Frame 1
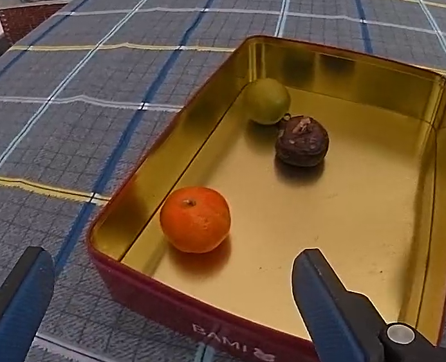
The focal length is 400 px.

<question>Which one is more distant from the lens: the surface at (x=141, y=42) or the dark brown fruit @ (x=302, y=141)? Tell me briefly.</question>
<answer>The farther one is the surface at (x=141, y=42).</answer>
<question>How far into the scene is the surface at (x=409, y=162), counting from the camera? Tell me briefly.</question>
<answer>The camera is 11.0 inches from the surface at (x=409, y=162).</answer>
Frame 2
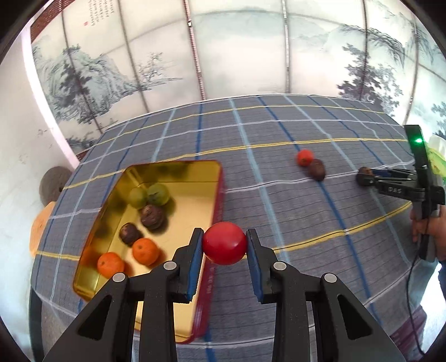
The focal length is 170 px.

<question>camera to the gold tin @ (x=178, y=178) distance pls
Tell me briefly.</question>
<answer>Looks like 11.3 inches.</answer>
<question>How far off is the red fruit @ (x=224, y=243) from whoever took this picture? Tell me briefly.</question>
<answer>The depth is 4.0 inches.</answer>
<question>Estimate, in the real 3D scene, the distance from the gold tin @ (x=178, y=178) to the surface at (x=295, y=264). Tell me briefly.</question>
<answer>Approximately 8.9 inches.</answer>
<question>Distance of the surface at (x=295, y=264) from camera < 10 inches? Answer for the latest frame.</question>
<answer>yes</answer>
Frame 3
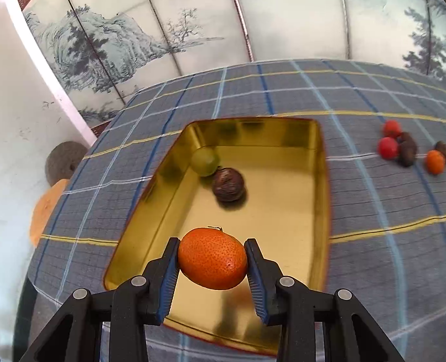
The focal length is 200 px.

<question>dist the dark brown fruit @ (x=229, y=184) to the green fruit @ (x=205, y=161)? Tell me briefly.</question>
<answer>It's about 1.8 inches.</answer>
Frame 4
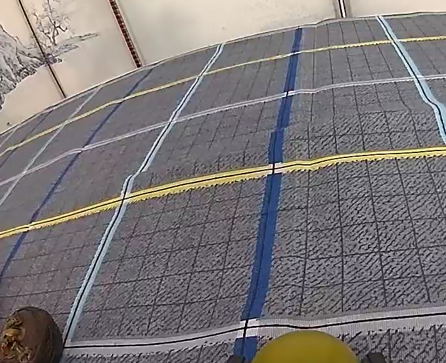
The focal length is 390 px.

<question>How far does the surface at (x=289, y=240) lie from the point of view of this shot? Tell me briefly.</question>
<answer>Roughly 6.8 inches.</answer>
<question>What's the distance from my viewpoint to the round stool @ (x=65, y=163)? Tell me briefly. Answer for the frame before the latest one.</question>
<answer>Looks like 47.7 inches.</answer>
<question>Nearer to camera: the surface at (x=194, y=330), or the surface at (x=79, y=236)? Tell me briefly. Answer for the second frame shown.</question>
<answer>Pretty sure it's the surface at (x=194, y=330).</answer>
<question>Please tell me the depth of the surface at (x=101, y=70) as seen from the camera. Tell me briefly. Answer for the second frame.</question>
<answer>The depth is 29.9 inches.</answer>
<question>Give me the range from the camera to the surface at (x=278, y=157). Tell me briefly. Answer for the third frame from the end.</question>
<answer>Approximately 12.3 inches.</answer>
